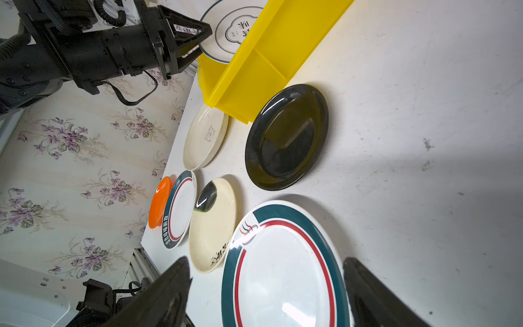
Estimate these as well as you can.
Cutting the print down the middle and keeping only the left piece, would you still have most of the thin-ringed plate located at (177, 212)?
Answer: yes
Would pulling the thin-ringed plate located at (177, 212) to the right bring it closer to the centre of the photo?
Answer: yes
